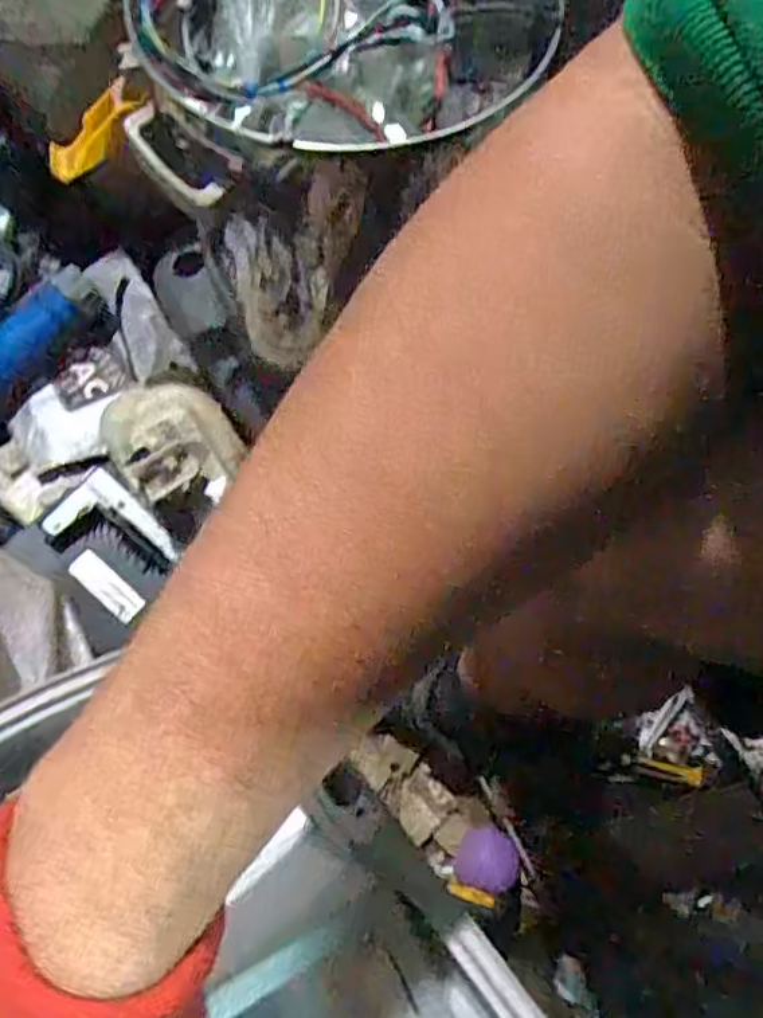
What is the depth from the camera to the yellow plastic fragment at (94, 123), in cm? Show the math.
Edge pixels: (53, 176), (139, 90)
Real size across the line of sight ≈ 9.1 cm
Apparent size = √((139 - 53)² + (176 - 90)²) = 122 px
Focal length ≈ 750 px
Distance from the camera = focal length · real size / apparent size = 750 · 9.1 / 122 = 55.9 cm
